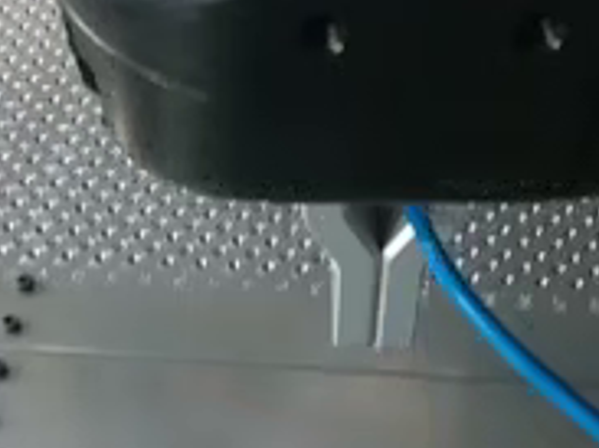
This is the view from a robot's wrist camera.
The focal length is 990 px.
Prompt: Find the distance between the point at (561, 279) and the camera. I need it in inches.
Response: Its depth is about 22.7 inches.

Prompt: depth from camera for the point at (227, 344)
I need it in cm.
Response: The point at (227, 344) sits about 54.2 centimeters away.

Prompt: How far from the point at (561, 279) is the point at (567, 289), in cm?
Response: Around 0.8 centimeters.

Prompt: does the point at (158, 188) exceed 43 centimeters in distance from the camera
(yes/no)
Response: yes

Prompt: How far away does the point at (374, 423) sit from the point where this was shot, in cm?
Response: Looks like 50.8 centimeters.

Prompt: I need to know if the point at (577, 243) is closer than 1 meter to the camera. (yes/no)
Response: yes

